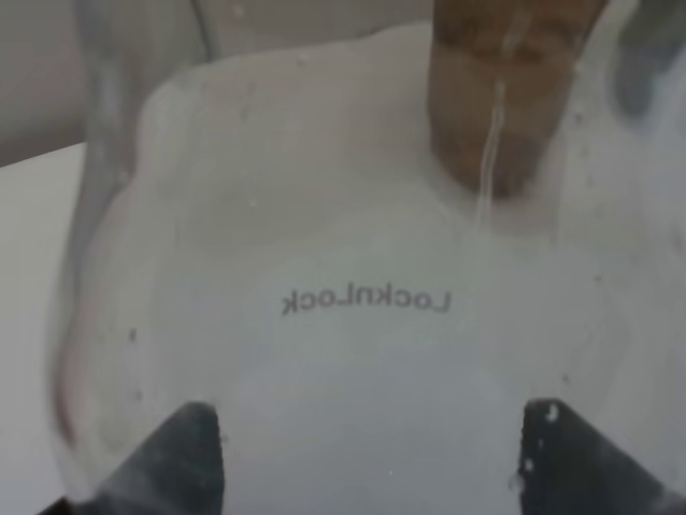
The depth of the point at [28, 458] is 5.4 in.
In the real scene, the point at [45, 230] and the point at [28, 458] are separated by 3.3 in, point to point.
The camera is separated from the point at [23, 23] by 10.0 in.
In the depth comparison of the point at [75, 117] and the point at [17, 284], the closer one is the point at [17, 284].
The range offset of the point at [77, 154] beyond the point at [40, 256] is 1.8 in.
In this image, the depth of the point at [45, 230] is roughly 7.8 in.
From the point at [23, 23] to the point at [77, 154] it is 2.5 in.
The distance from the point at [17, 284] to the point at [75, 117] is 3.7 in.
